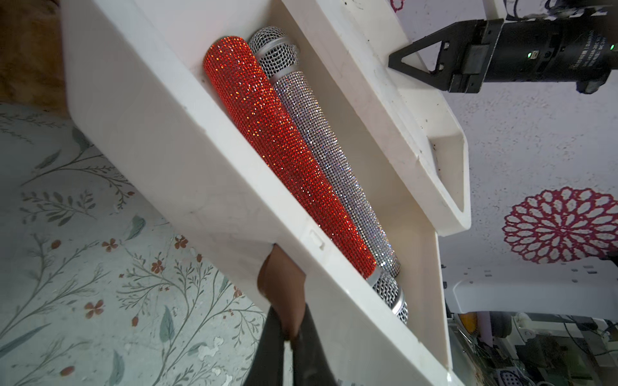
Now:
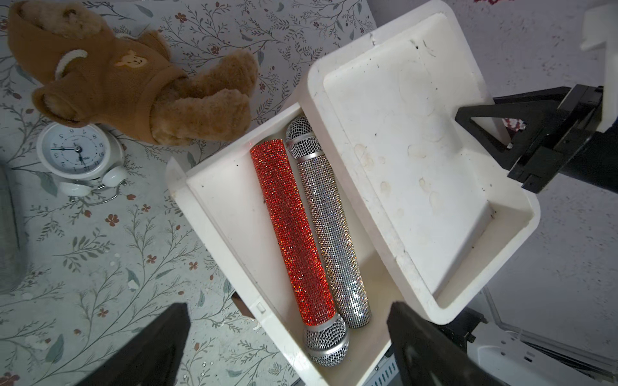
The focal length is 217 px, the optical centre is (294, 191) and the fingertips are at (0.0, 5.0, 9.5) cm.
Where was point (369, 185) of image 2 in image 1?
[376, 79]
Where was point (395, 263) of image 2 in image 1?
[418, 165]
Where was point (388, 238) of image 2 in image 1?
[406, 137]
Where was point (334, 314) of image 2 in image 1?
[374, 262]
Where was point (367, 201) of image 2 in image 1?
[378, 94]
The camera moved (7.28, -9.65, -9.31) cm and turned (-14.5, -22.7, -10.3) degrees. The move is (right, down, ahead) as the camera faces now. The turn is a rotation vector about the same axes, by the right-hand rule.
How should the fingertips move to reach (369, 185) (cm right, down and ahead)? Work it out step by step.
In image 1: (376, 79)
Lens distortion: small
Without the rotation = (376, 79) rotated by (14.5, 22.7, 10.3) degrees = (580, -27)
Disparity in y = -27 - 185 = -212 px
Pixels from centre = -27 - 191 = -218 px
Depth = (focal length * move down - pixels from centre * move ahead) / disparity = (217 * (-9.65) - (-218) * (-9.31)) / (-212) = (-2094.05 - 2029.58) / (-212) = -4123.63 / (-212) = 19.5 cm
Right of the camera = (x - centre x) * depth / focal length = (369 - 294) * 19.5 / 217 = 6.7 cm
Down from the camera = (y - centre y) * depth / focal length = (185 - 191) * 19.5 / 217 = -0.5 cm
Offset = (right, down, depth) - fingertips = (6.7, -0.5, 19.5) - (0.0, 5.0, 9.5) = (6.7, -5.5, 10.0) cm
If I closed now, would that point be between the fingertips? no
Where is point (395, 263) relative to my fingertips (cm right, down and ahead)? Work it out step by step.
In image 1: (418, 165)
Lens distortion: small
Without the rotation = (418, 165) rotated by (14.5, 22.7, 10.3) degrees = (604, 126)
Disparity in x = 604 - 395 = 209 px
Pixels from centre = 604 - 294 = 310 px
Depth = (focal length * move right - pixels from centre * move ahead) / disparity = (217 * 7.28 - 310 * (-9.31)) / 209 = (1579.76 - (-2886.1)) / 209 = 4465.86 / 209 = 21.4 cm
Right of the camera ≈ 10.1 cm
Down from the camera ≈ 6.7 cm
Offset = (right, down, depth) - fingertips = (10.1, 6.7, 21.4) - (0.0, 5.0, 9.5) = (10.1, 1.7, 11.9) cm
If I closed now, would that point be between the fingertips? no
